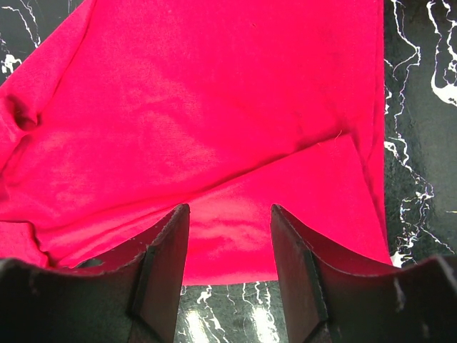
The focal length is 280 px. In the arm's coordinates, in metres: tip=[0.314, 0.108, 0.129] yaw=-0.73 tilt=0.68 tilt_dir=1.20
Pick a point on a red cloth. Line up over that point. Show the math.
Red cloth: pixel (232, 108)
Going straight down, the gripper lands at: (263, 168)
Error right in the image ≈ -0.029 m
Error up in the image ≈ 0.052 m
Image right, in the arm's axes = (cos(yaw), sin(yaw)) = (cos(-0.73), sin(-0.73)) = (0.745, -0.667)
Image up, in the arm's axes = (-sin(yaw), cos(yaw)) = (0.667, 0.745)
Move = error right × image right + error up × image up = -0.029 × (0.745, -0.667) + 0.052 × (0.667, 0.745) = (0.013, 0.058) m
Target = tip + move = (0.314, 0.108) + (0.013, 0.058) = (0.327, 0.166) m
Distance to move = √(0.013² + 0.058²) = 0.059 m
Lined up already (within 0.02 m)? 0.059 ≥ 0.02, so no
